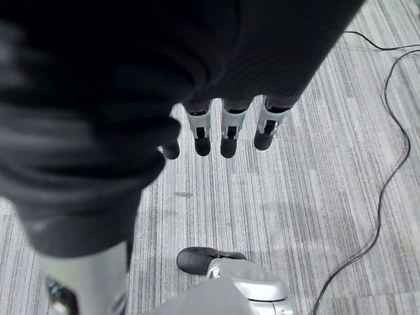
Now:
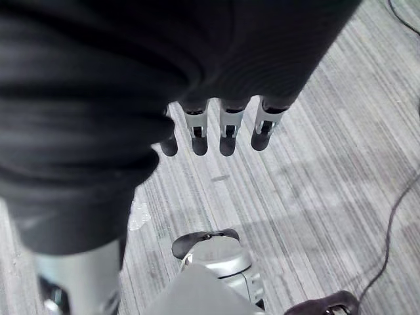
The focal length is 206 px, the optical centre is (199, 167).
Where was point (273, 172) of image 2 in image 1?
[235, 206]
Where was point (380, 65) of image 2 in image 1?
[359, 143]
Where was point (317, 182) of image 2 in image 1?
[271, 229]
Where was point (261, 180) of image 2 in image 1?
[221, 210]
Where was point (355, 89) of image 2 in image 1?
[331, 156]
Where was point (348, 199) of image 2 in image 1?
[293, 254]
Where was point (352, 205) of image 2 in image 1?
[295, 261]
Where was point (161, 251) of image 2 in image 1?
hidden
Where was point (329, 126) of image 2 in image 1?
[298, 181]
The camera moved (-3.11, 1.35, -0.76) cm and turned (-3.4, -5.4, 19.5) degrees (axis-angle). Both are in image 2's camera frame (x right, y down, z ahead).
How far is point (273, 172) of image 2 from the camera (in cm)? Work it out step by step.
In image 1: (235, 206)
Lens distortion: small
With the camera's turn undone = (235, 206) rotated by (3.4, 5.4, -19.5) degrees = (264, 177)
Disparity in x = 264 - 273 = -9 px, too small to triangulate
Depth by eye ≈ 61.3 cm
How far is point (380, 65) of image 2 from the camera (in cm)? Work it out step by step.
In image 1: (359, 143)
Lens distortion: small
With the camera's turn undone = (359, 143) rotated by (3.4, 5.4, -19.5) degrees = (374, 67)
Disparity in x = 374 - 380 = -6 px, too small to triangulate
Depth by eye ≈ 64.4 cm
